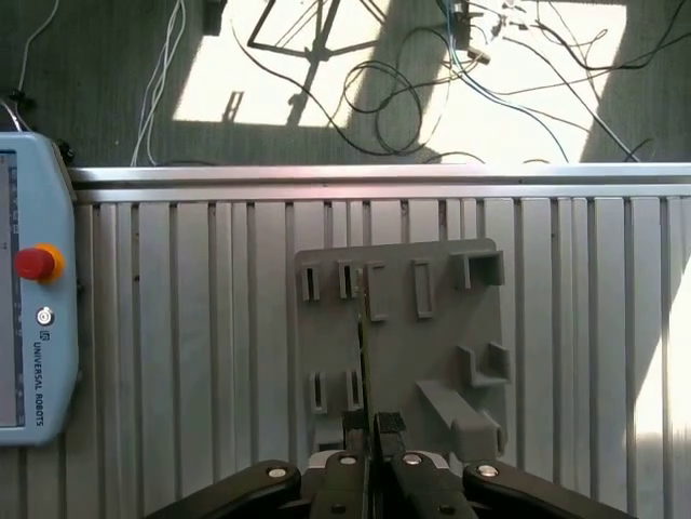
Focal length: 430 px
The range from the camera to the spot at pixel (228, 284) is 0.440 metres.
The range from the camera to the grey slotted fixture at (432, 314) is 0.425 metres.
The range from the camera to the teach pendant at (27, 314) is 0.397 metres.
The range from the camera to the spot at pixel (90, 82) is 1.268 metres.
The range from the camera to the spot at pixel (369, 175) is 0.443 metres.
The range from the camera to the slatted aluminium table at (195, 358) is 0.438 metres.
